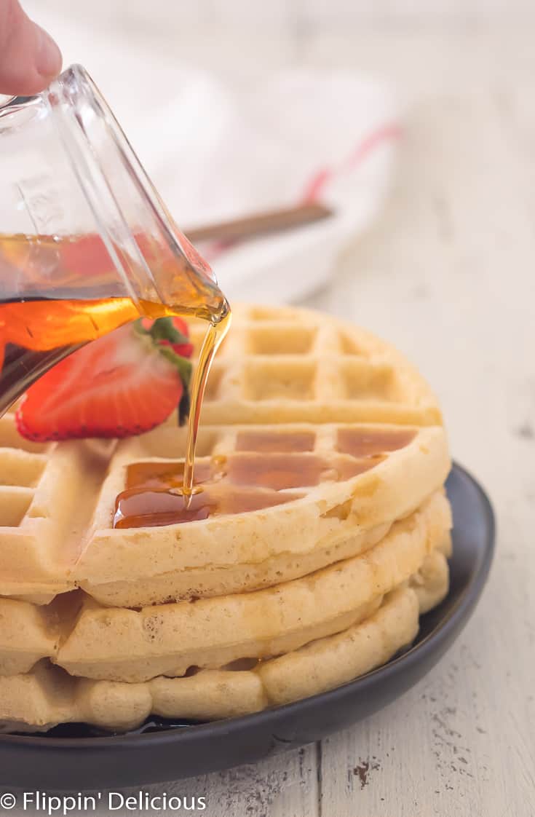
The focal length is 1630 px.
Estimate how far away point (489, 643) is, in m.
0.442
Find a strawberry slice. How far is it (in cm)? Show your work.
Pixel: (109, 387)
Edges: (17, 424), (183, 357)
Size in the image = sqrt((183 - 17)**2 + (424 - 357)**2) = 179 px
Physical size ~ 4.5 cm
Distance from the camera = focal length * physical size / size in the image = 1630 * 4.5 / 179 = 41.0 cm
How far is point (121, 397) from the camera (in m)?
0.407
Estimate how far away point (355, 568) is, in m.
0.388
